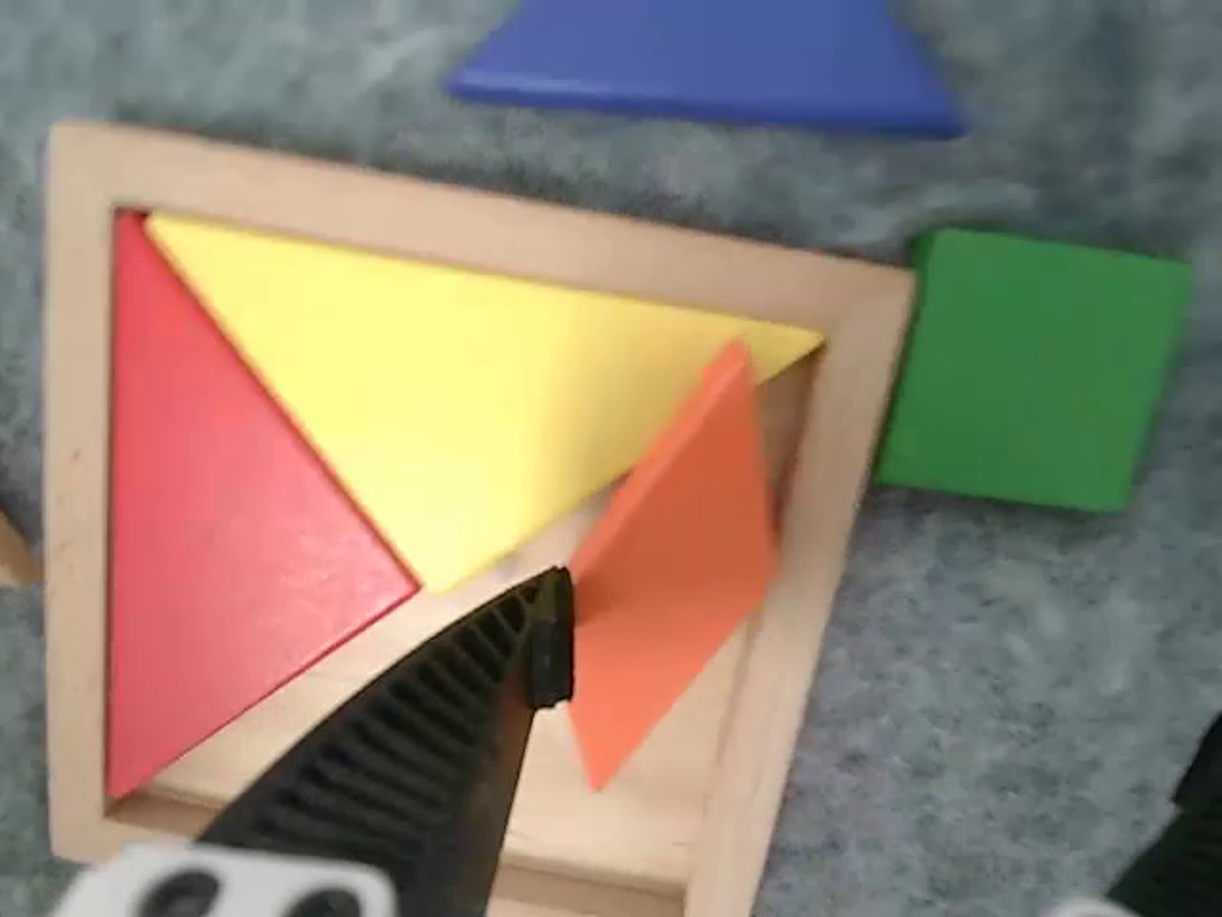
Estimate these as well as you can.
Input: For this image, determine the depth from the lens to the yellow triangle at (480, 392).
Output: about 13.7 cm
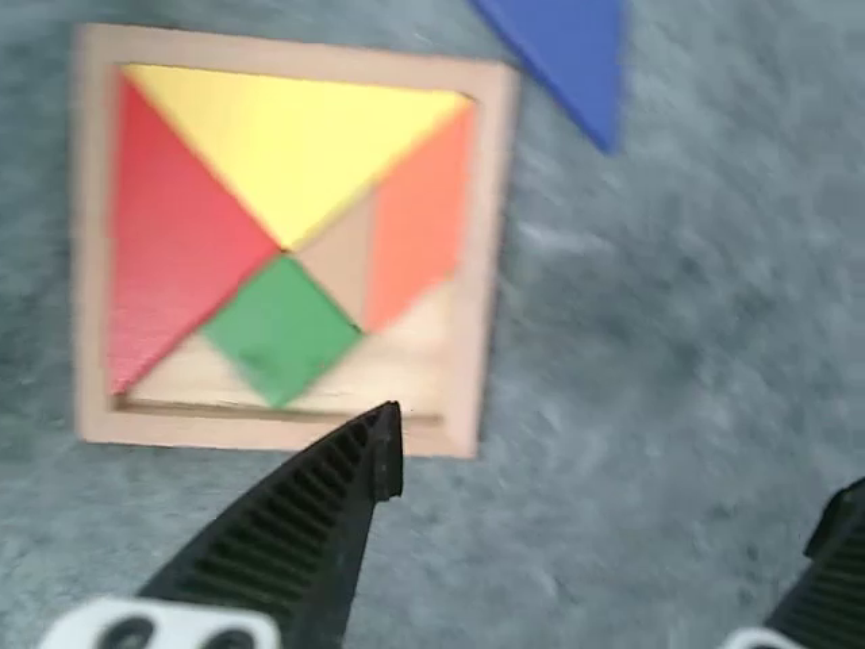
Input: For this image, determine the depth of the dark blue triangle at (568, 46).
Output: about 18.7 cm
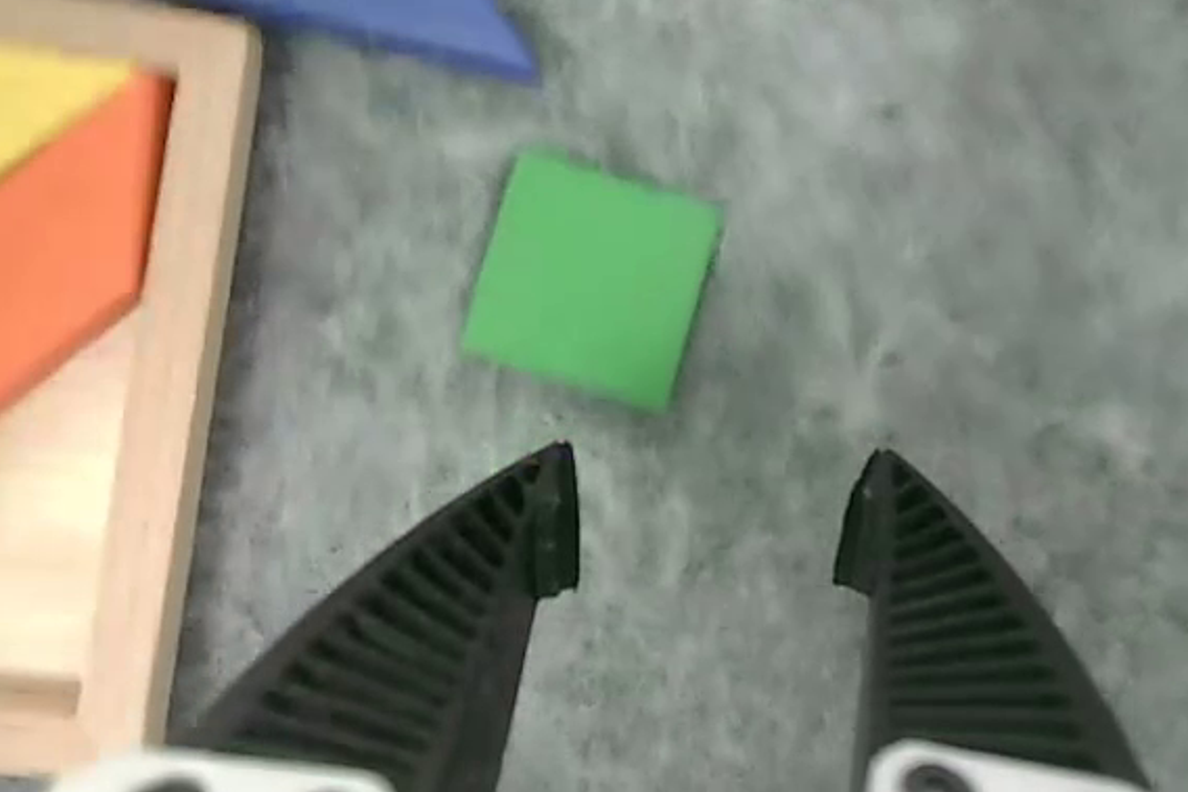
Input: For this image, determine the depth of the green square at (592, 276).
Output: about 16.1 cm
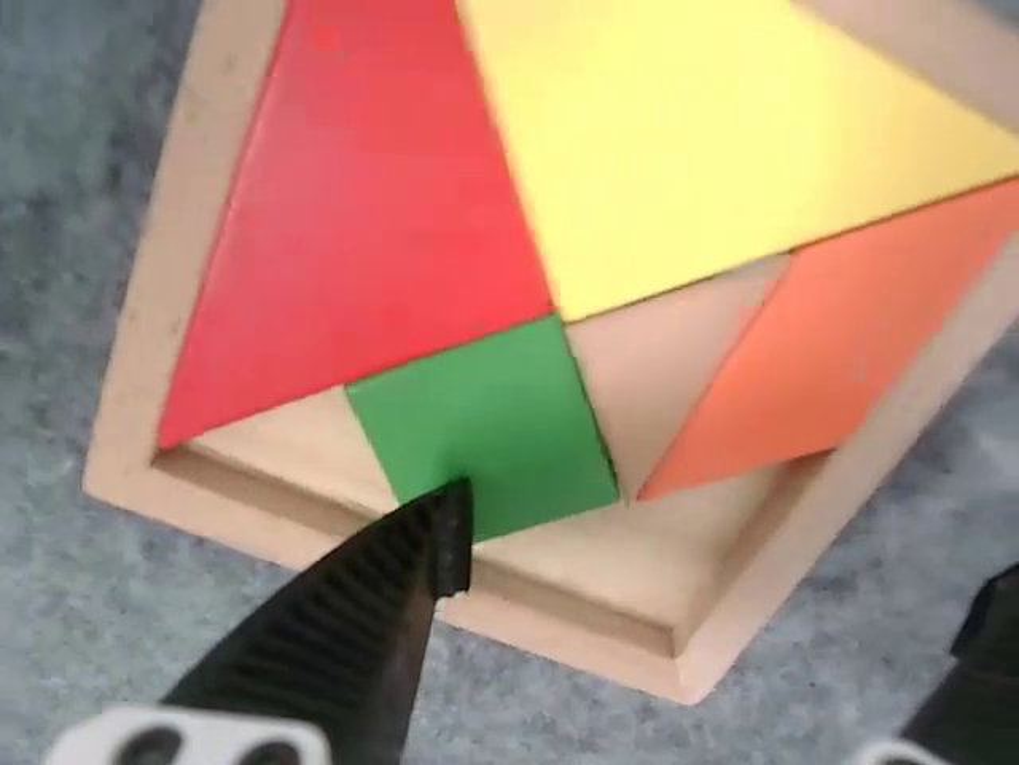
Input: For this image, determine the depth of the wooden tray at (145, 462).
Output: about 12.3 cm
